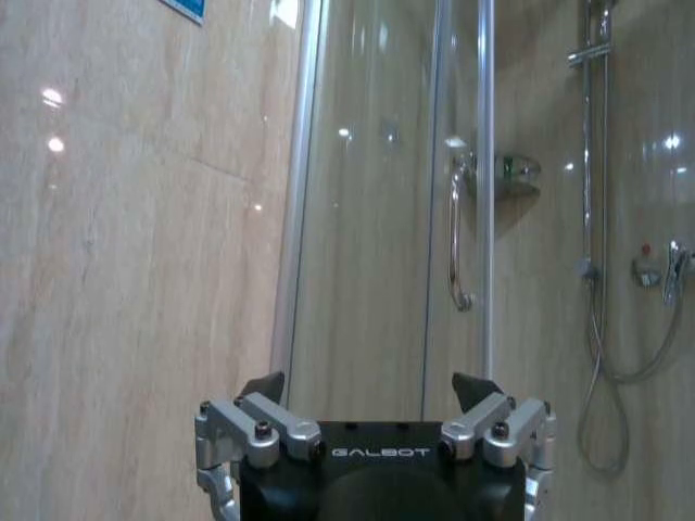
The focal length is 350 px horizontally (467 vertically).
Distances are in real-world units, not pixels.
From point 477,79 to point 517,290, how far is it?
34.46 inches

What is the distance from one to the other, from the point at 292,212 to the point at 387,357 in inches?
14.68

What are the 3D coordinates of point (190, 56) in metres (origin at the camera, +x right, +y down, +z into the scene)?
(-0.331, -0.314, 0.705)

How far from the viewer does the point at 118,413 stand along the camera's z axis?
0.595 metres

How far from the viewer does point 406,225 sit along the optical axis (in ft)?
1.951

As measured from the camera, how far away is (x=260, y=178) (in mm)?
792

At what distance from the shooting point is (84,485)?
1.834 feet

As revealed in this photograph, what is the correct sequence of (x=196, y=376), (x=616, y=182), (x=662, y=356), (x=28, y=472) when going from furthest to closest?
1. (x=616, y=182)
2. (x=662, y=356)
3. (x=196, y=376)
4. (x=28, y=472)

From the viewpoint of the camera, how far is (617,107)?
1.114 m

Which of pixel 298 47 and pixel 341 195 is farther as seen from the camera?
pixel 298 47

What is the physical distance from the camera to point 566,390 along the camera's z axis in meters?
1.115

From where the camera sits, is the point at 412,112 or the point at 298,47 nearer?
the point at 412,112

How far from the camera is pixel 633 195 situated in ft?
3.481

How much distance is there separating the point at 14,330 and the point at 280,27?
0.684 meters

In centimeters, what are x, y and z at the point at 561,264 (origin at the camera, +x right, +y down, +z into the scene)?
(69.9, 0.0, 118.4)

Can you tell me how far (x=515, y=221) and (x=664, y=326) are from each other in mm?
501

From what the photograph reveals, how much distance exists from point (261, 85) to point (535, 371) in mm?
1081

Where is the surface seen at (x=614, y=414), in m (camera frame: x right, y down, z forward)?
(0.755, 0.327, 1.020)

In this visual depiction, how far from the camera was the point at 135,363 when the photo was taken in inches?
24.21

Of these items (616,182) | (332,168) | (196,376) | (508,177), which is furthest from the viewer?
(508,177)

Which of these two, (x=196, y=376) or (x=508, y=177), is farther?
(x=508, y=177)

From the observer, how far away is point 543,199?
1265 millimetres

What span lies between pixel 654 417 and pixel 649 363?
0.109 m
